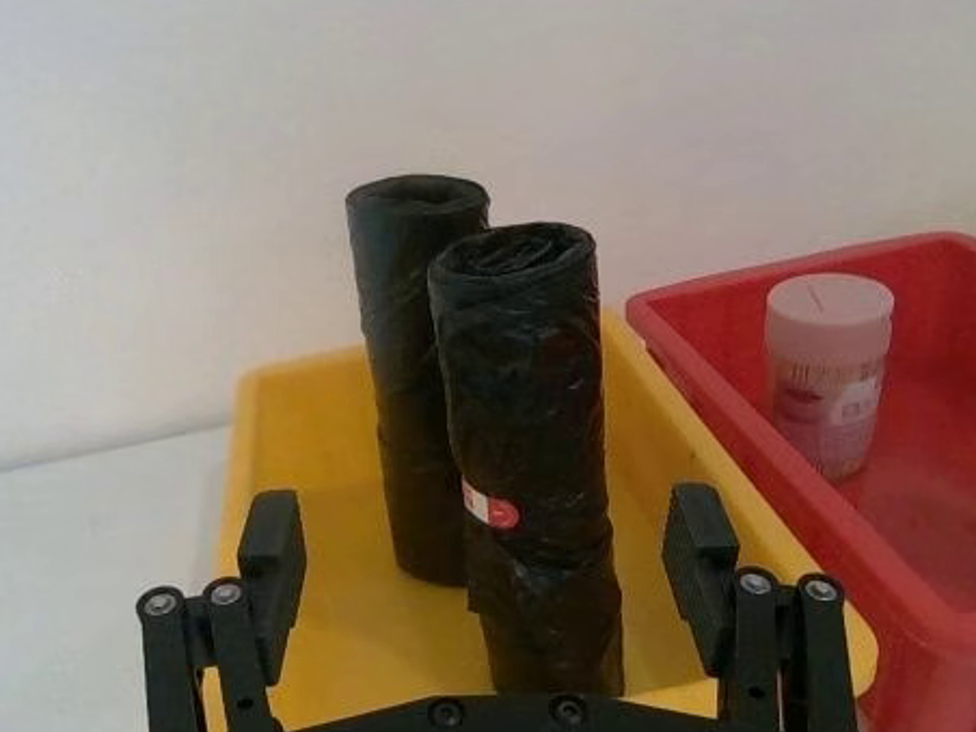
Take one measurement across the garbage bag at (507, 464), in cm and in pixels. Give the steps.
Physical size ≈ 4.5 cm
Edge pixels: (455, 468), (604, 457)
Size in pixels = √((604 − 455)² + (468 − 457)²) = 149 px
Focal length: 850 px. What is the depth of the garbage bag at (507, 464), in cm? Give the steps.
Distance = focal length × physical size / size in pixels = 850 × 4.5 / 149 = 25.7 cm
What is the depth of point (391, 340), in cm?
31.3
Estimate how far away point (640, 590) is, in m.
0.360
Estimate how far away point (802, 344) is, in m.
0.379
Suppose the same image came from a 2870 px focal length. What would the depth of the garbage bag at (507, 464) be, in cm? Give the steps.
Distance = focal length × physical size / size in pixels = 2870 × 4.5 / 149 = 86.7 cm
